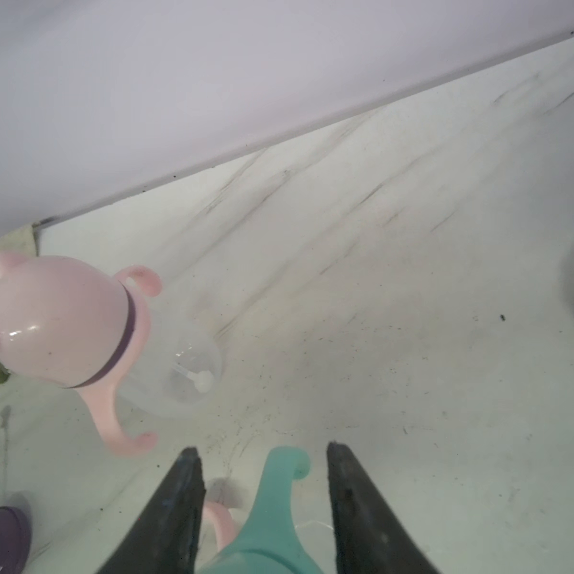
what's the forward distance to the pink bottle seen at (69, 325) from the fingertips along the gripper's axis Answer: about 75 mm
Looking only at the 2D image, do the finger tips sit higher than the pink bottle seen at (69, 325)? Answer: no
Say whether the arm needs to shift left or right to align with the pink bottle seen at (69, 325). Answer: left
